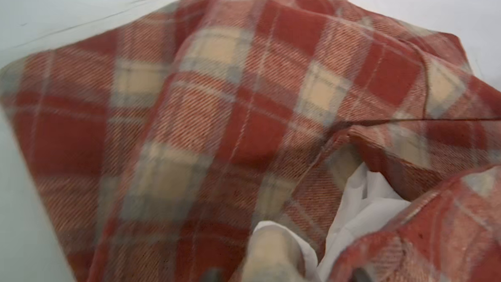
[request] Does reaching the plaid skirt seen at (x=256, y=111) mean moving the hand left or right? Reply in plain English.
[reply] Horizontally, the plaid skirt seen at (x=256, y=111) is offset from the gripper to the left.
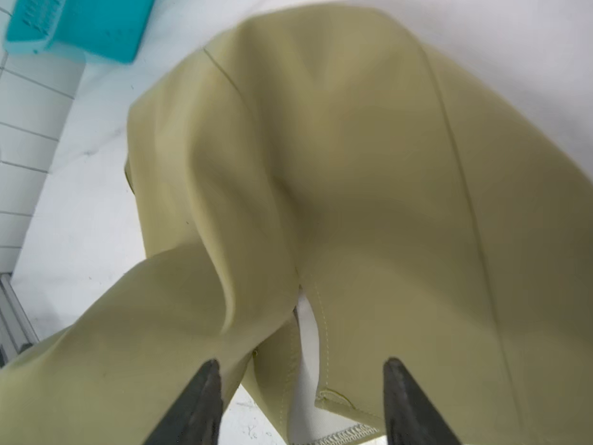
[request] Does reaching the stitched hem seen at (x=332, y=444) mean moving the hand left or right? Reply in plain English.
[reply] Horizontally, the stitched hem seen at (x=332, y=444) is offset from the gripper to the right.
